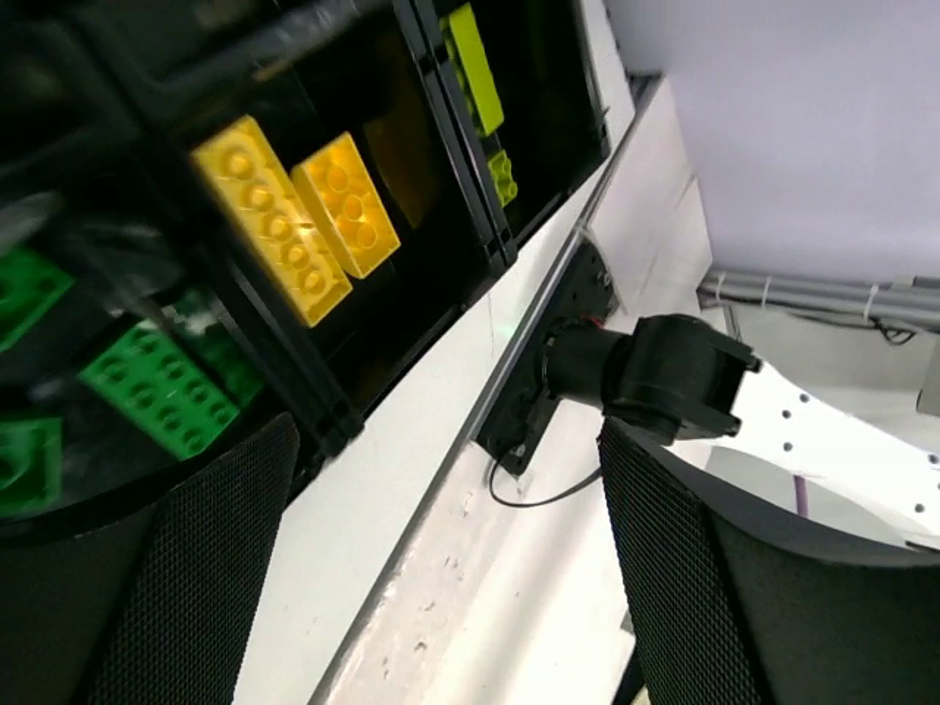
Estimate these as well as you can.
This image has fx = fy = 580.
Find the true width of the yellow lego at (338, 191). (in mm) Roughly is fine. Looks like 34 millimeters.
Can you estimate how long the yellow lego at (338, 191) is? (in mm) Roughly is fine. Roughly 62 millimeters at its longest.
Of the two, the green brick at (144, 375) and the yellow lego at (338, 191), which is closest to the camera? The green brick is closest.
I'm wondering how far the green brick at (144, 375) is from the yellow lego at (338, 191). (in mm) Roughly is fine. They're about 119 millimeters apart.
